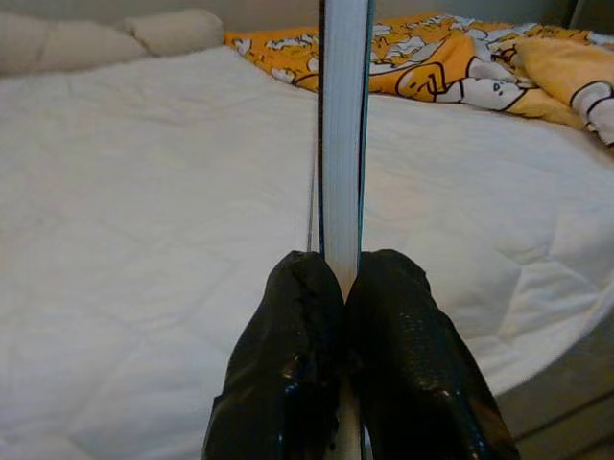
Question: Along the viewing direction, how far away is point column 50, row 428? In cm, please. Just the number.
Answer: 29.3

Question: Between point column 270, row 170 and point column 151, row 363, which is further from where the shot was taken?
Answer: point column 270, row 170

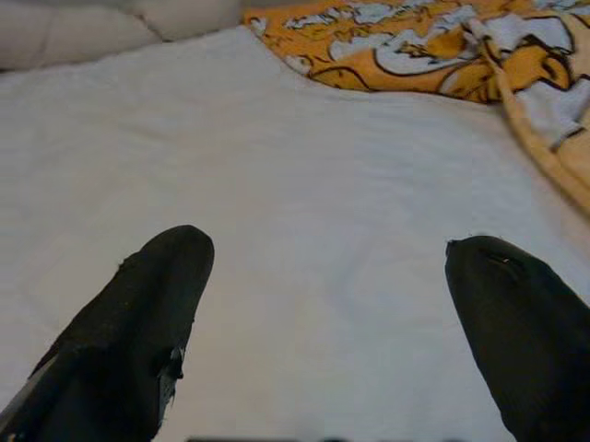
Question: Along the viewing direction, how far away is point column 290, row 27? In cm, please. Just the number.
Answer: 91.9

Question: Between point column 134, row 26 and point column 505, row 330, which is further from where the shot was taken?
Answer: point column 134, row 26

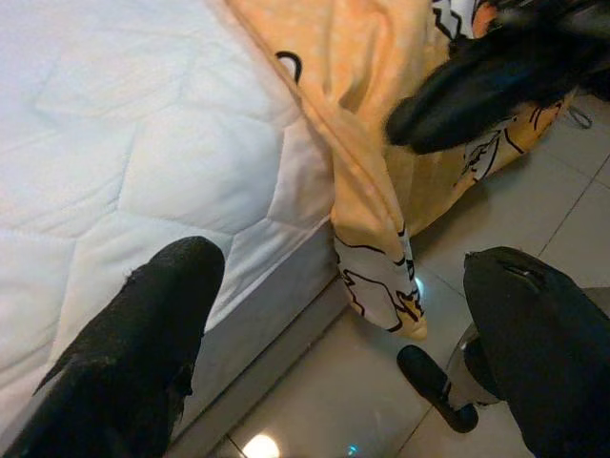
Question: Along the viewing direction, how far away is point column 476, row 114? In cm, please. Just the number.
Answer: 17.3

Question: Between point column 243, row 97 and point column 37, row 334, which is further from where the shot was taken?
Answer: point column 243, row 97

